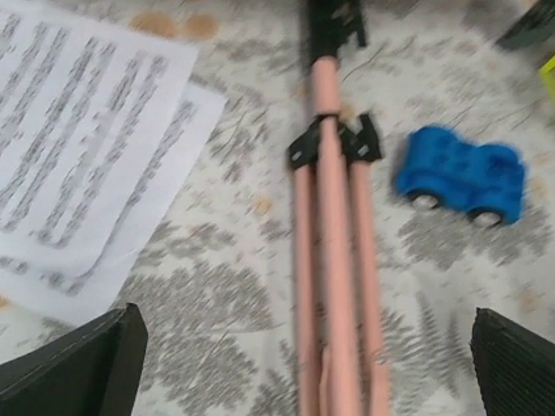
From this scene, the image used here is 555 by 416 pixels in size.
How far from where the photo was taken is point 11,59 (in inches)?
18.44

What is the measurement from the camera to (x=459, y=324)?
387 mm

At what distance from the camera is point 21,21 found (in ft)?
1.580

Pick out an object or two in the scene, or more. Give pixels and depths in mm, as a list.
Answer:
- legs (332,316): 349 mm

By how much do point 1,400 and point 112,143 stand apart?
1.220ft

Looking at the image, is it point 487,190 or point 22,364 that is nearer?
point 22,364

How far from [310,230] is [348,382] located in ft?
0.374

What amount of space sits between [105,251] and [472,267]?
0.265 m

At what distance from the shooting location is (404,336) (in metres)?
0.383

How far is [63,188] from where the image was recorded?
1.383 feet

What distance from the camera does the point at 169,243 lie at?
1.336ft

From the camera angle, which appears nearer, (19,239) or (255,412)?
(255,412)

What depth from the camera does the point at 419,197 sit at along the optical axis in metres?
0.420

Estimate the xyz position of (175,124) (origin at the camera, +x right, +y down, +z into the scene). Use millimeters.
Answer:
(-78, -64, 448)

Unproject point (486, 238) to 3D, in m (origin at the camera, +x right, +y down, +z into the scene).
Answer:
(0.158, 0.023, 0.417)

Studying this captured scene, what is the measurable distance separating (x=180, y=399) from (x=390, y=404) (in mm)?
138

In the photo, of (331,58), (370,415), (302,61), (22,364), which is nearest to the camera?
(22,364)

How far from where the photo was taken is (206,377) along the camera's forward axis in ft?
1.206
